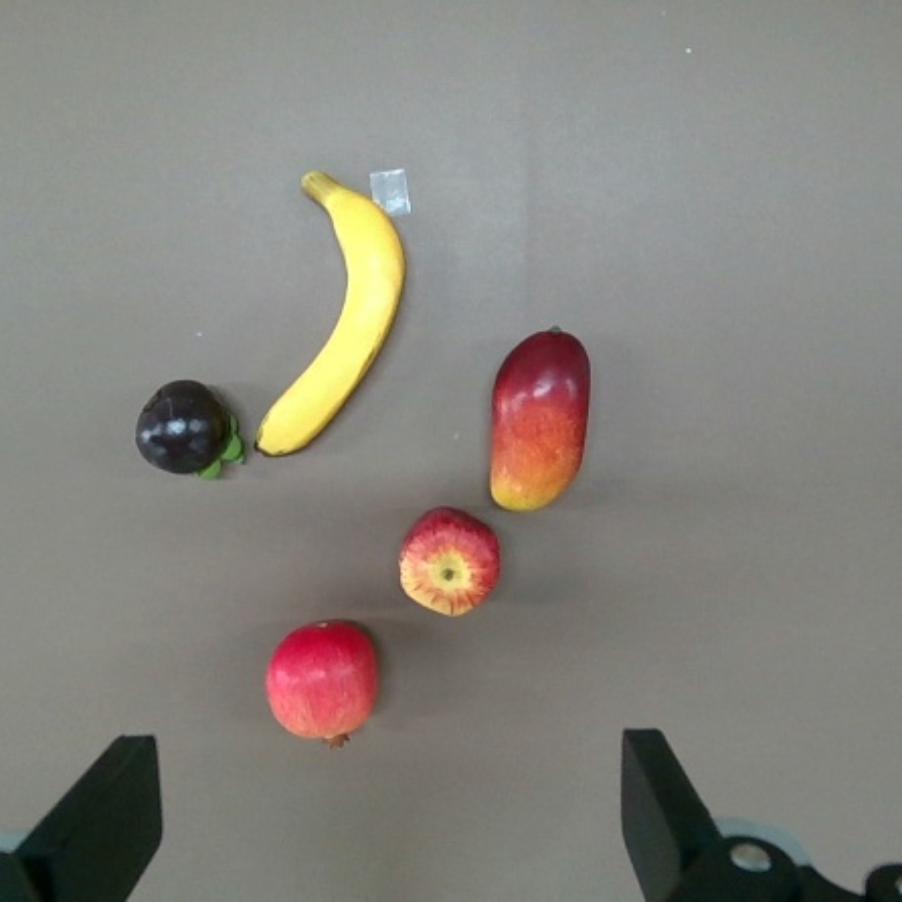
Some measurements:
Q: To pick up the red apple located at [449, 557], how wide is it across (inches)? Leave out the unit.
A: 2.6
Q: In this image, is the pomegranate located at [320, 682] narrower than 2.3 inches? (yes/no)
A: No.
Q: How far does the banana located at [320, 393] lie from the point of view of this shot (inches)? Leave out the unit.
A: 20.3
